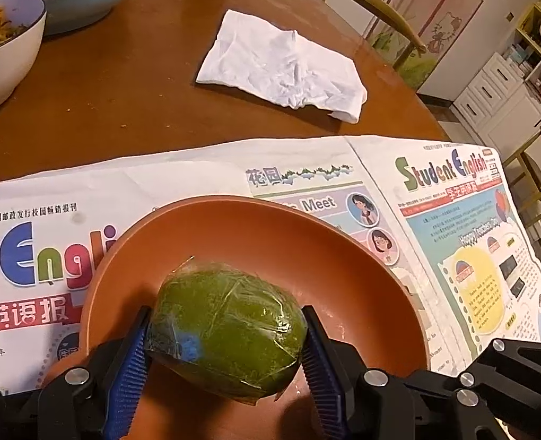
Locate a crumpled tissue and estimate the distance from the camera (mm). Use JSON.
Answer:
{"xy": [283, 61], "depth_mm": 286}

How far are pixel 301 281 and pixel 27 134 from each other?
18.0cm

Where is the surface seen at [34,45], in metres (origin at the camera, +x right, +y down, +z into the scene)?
(-0.137, -0.110, 0.138)

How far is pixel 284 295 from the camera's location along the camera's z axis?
0.353 ft

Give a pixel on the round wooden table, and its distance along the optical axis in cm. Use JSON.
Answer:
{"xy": [146, 72], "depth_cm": 21.6}

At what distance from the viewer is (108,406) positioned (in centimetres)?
6.2

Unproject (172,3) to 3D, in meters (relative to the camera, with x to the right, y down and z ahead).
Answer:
(-0.102, -0.248, 0.301)

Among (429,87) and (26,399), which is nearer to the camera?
(26,399)

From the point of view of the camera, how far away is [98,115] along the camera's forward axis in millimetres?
178

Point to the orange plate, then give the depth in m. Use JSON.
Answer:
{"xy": [358, 268], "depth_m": 0.162}

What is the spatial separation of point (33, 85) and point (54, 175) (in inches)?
3.87

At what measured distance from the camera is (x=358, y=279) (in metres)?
0.163

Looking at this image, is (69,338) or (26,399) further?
(69,338)

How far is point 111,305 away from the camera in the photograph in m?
0.108

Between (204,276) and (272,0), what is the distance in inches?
18.40

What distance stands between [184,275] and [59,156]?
115mm

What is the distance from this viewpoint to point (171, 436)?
100 millimetres

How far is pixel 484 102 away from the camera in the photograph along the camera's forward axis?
238.8 cm

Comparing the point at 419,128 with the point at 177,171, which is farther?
the point at 419,128

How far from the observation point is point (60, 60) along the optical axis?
0.194 m
